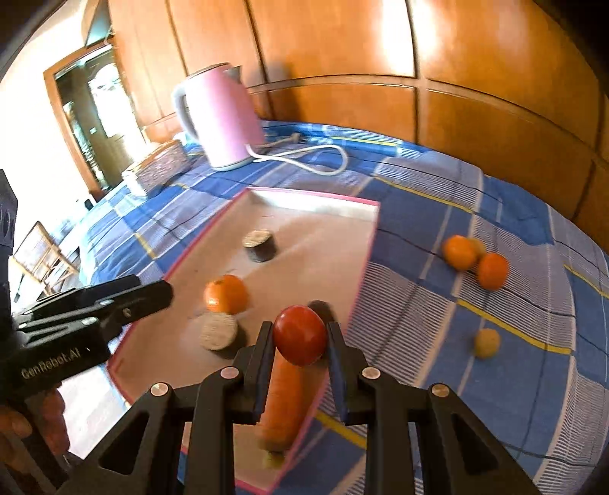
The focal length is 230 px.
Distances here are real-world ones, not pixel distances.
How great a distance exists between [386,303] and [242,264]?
15.8 cm

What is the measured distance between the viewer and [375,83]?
33.8 centimetres

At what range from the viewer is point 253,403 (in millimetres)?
66

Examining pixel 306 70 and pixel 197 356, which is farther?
pixel 306 70

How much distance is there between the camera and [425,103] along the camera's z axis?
31.1 cm

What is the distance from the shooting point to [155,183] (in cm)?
48.9

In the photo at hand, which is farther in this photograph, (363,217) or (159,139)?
(159,139)

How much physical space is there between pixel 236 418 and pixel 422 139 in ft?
1.662

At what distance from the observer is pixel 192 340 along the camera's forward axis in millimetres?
200

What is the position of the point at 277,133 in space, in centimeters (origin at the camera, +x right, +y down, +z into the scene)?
(-5.8, -34.8, 54.7)

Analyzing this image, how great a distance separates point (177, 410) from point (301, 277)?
0.601ft

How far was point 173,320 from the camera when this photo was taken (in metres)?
0.218

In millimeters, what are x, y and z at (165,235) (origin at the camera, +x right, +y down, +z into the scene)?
(-220, -50, 337)

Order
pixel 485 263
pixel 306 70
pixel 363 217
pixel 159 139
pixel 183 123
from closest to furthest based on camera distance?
pixel 485 263 → pixel 363 217 → pixel 306 70 → pixel 183 123 → pixel 159 139

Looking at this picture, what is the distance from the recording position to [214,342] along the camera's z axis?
0.169 meters

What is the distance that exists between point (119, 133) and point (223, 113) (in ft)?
12.267

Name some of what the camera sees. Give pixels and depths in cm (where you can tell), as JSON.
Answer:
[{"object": "pink-rimmed tray", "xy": [365, 244]}, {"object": "small yellow fruit", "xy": [486, 343], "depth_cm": 14.0}, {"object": "orange", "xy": [225, 294], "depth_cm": 19.4}, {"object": "red tomato", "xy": [300, 335], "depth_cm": 10.5}, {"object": "carrot", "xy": [284, 404], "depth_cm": 13.2}]

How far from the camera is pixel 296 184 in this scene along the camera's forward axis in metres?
0.365
